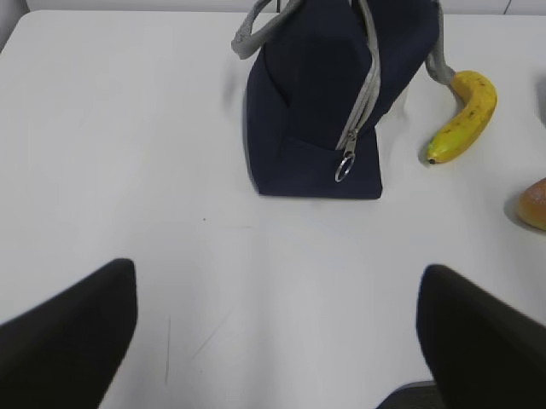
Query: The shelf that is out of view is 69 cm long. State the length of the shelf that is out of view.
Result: 69 cm
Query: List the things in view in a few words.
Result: Navy bag, banana, brownish rounded object, white table, gripper fingers
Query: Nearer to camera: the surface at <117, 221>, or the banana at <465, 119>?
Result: The surface at <117, 221>
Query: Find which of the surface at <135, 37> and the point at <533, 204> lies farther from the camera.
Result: The surface at <135, 37>
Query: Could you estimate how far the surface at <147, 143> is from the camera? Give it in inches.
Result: About 19.9in
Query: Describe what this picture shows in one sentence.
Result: A dark navy bag with grey straps sits on a white table near a banana and a brownish rounded object, with dark gripper fingers at the lower edges.
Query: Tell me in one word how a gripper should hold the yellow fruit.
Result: Gently
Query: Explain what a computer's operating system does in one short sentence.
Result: It manages the computer's hardware and lets programs run.
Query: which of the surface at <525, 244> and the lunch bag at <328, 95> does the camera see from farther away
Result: The surface at <525, 244>
